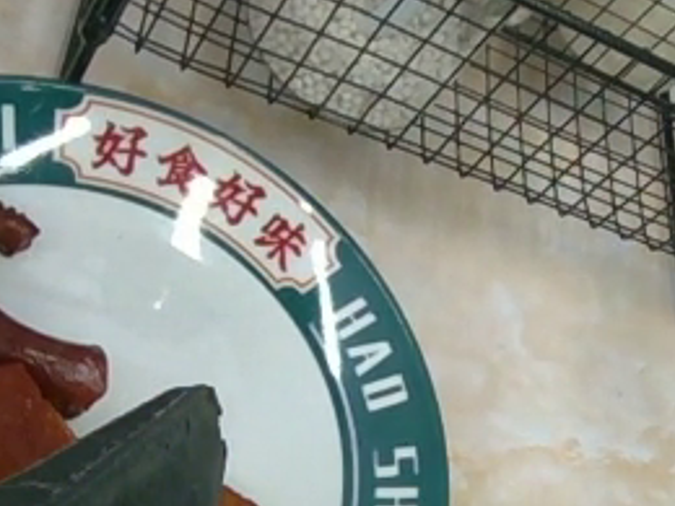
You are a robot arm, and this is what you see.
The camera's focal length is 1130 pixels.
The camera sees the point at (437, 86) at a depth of 33.2 centimetres.
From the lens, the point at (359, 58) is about 31.9 centimetres away.
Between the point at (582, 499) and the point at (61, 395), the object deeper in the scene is the point at (582, 499).
